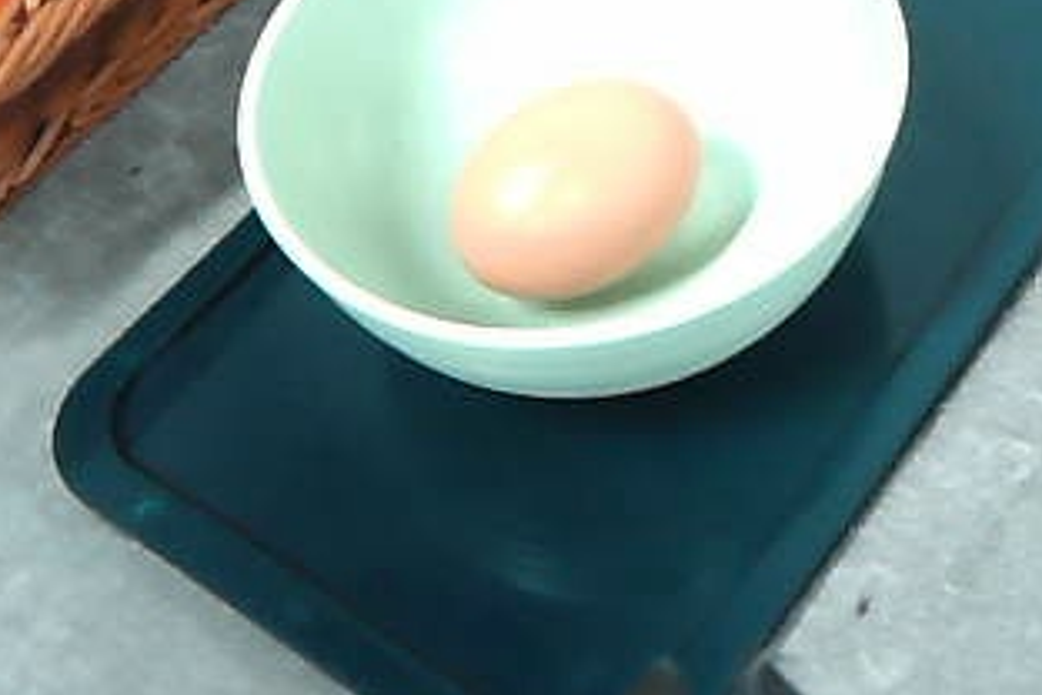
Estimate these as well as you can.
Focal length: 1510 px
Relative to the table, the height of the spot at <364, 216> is 3.4 cm.
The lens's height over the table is 28.4 cm.
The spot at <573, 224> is 3.4 cm above the table.
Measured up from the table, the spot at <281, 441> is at 0.0 cm.
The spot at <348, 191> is 3.8 cm above the table.
